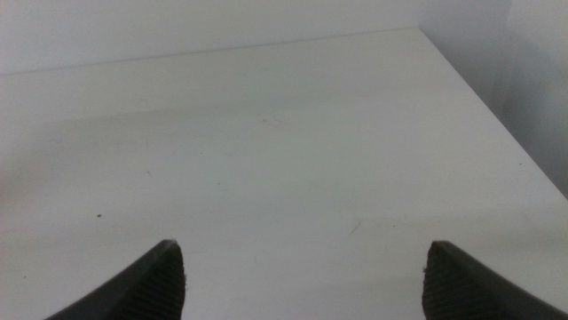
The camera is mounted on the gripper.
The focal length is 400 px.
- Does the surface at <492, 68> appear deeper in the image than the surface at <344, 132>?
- yes
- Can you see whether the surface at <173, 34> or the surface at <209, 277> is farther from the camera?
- the surface at <173, 34>
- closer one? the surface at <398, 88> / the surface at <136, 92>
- the surface at <398, 88>
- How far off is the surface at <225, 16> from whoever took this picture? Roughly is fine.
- about 59 centimeters
